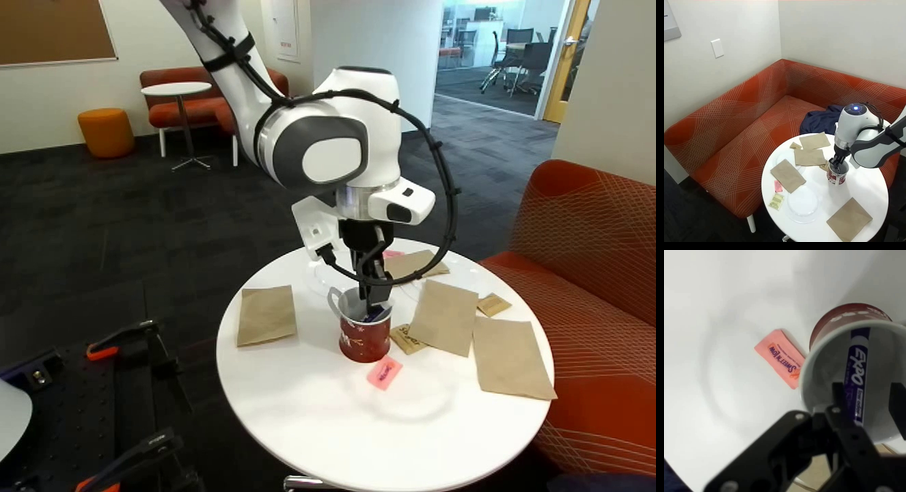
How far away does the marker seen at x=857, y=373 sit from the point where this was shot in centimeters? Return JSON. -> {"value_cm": 18.1}
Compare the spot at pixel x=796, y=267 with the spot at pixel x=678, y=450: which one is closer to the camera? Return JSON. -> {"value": "spot at pixel x=796, y=267"}
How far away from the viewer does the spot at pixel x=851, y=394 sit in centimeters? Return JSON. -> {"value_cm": 17.3}
